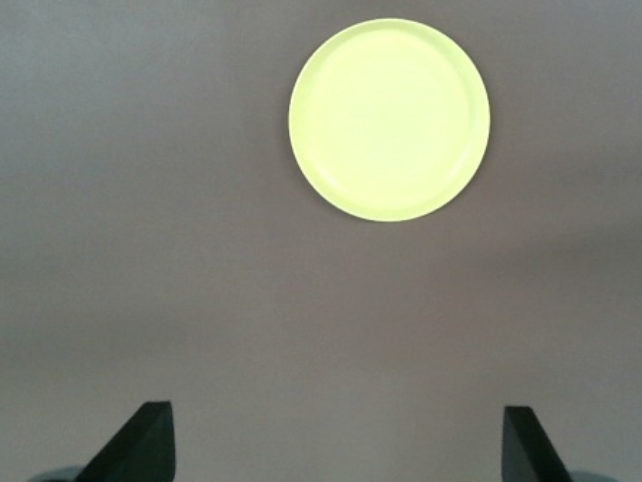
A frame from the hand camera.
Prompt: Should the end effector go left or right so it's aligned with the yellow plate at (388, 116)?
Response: Right.

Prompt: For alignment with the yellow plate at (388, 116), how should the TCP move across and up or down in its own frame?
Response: Right 2.1 cm; up 11.0 cm.

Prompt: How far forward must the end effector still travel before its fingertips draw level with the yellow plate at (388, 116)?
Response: ~37.5 cm.

